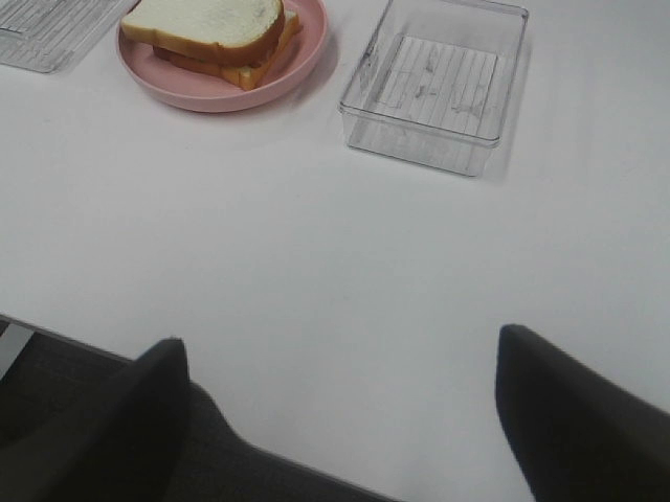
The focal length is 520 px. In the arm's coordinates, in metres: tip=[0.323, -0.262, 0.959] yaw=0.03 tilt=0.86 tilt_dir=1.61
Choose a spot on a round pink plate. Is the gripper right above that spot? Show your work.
Round pink plate: pixel (180, 88)
Where the gripper would land: (330, 460)
Gap right in the image ≈ -0.144 m
Gap up in the image ≈ 0.331 m
Image right, in the arm's axes = (cos(yaw), sin(yaw)) = (cos(0.03), sin(0.03)) = (1.000, 0.030)
Image up, in the arm's axes = (-sin(yaw), cos(yaw)) = (-0.030, 1.000)
Move = gap right × image right + gap up × image up = -0.144 × (1.000, 0.030) + 0.331 × (-0.030, 1.000) = (-0.154, 0.327) m
Target = tip + move = (0.323, -0.262) + (-0.154, 0.327) = (0.169, 0.065) m
Length of the move = √((-0.154)² + 0.327²) = 0.361 m
Lined up (within 0.02 m)? 0.361 ≥ 0.02, so no
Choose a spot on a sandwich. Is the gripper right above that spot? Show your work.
Sandwich: pixel (231, 41)
Where the gripper would land: (330, 460)
Gap right in the image ≈ -0.088 m
Gap up in the image ≈ 0.341 m
Image right, in the arm's axes = (cos(yaw), sin(yaw)) = (cos(0.03), sin(0.03)) = (1.000, 0.030)
Image up, in the arm's axes = (-sin(yaw), cos(yaw)) = (-0.030, 1.000)
Move = gap right × image right + gap up × image up = -0.088 × (1.000, 0.030) + 0.341 × (-0.030, 1.000) = (-0.098, 0.338) m
Target = tip + move = (0.323, -0.262) + (-0.098, 0.338) = (0.225, 0.076) m
Length of the move = √((-0.098)² + 0.338²) = 0.352 m
Lined up (within 0.02 m)? 0.352 ≥ 0.02, so no
